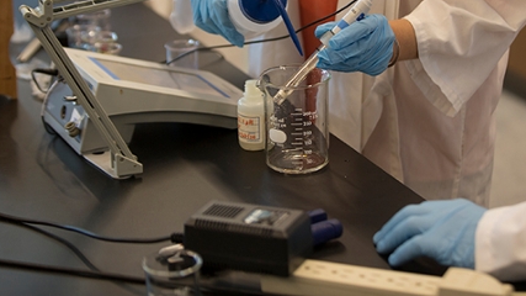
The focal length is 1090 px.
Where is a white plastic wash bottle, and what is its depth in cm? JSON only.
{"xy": [251, 117], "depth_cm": 126.5}
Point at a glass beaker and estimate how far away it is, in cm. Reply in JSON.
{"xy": [296, 120], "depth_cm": 123.6}
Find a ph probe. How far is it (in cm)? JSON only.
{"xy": [324, 43], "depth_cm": 125.8}
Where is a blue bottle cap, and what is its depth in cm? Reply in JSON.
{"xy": [266, 5], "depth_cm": 130.3}
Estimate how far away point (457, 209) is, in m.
1.076
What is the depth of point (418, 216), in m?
1.074
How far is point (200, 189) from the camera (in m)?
1.224
